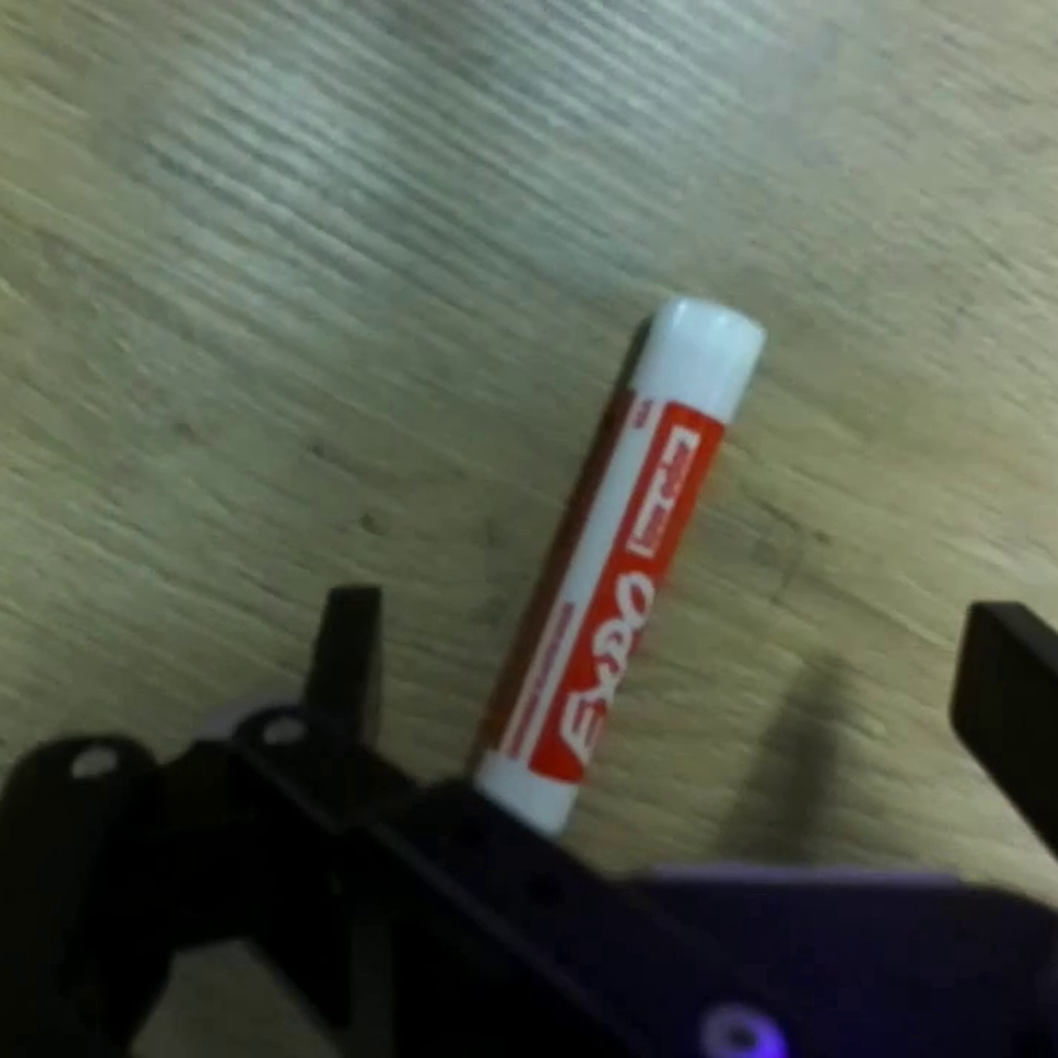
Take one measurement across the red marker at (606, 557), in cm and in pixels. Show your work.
True size ~ 1.9 cm
Opposite edges: (557, 537), (663, 581)
Size in the image = sqrt((663 - 557)**2 + (581 - 537)**2) = 115 px
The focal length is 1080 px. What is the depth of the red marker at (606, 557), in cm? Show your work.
Depth = focal length * true size / size in the image = 1080 * 1.9 / 115 = 17.8 cm
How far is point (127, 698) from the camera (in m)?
0.18
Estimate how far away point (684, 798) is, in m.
0.19
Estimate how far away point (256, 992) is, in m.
0.18
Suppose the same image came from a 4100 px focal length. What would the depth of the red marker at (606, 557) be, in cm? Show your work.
Depth = focal length * true size / size in the image = 4100 * 1.9 / 115 = 67.7 cm
